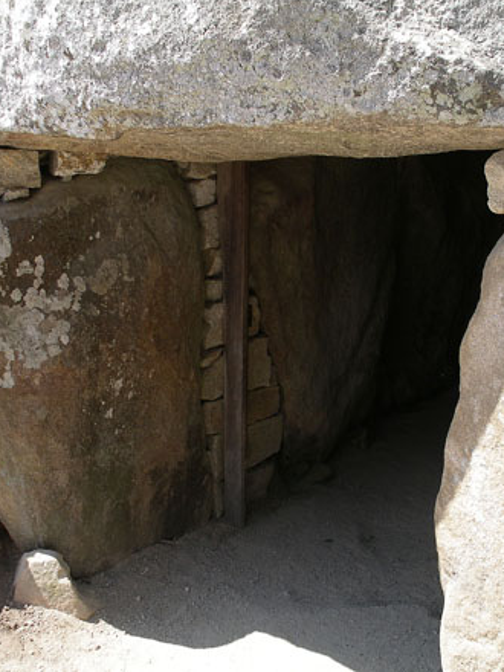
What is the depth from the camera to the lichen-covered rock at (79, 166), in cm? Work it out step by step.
Edges: (50, 159), (106, 164)
Real size across the view ≈ 18.2 cm
Size in pixels = √((106 - 50)² + (164 - 159)²) = 56 px
Focal length ≈ 980 px
Depth = focal length · real size / size in pixels = 980 · 18.2 / 56 = 318.5 cm
